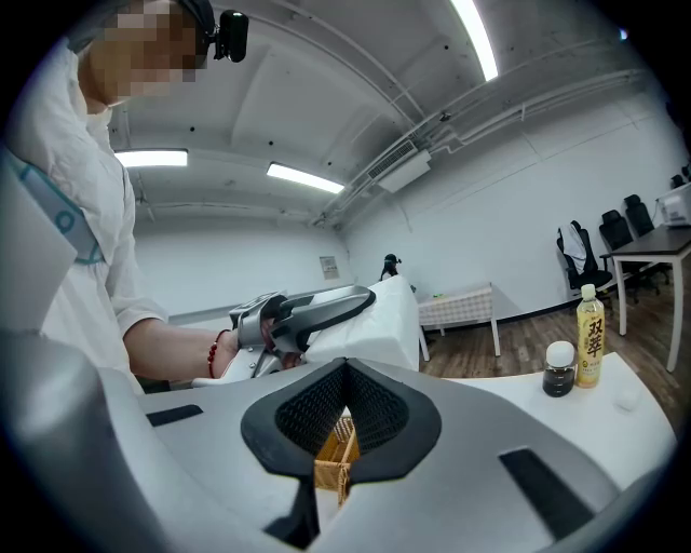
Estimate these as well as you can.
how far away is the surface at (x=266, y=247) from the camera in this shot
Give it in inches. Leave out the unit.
108

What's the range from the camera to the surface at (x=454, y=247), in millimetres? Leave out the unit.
2359

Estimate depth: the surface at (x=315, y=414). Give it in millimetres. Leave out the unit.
72

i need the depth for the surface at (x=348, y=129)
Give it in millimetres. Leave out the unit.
1874

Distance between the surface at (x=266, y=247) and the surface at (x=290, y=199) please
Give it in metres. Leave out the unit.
1.07

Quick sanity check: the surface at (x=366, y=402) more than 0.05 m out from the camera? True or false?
true

